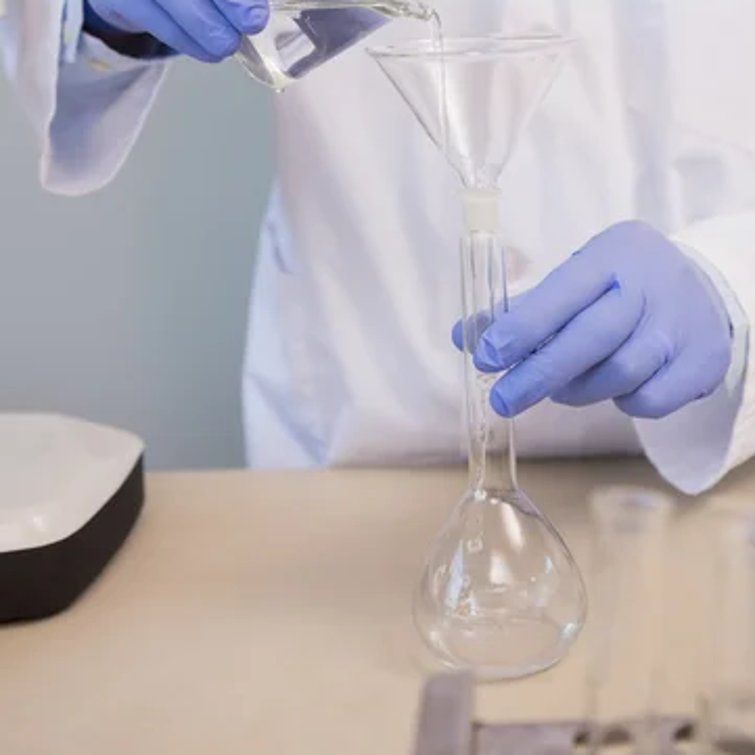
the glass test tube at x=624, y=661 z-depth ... 683mm
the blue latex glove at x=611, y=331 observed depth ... 858mm
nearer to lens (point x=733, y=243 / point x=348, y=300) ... point x=733, y=243
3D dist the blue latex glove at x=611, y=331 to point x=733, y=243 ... 117mm
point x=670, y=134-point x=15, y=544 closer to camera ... point x=15, y=544
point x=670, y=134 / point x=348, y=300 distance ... 194mm
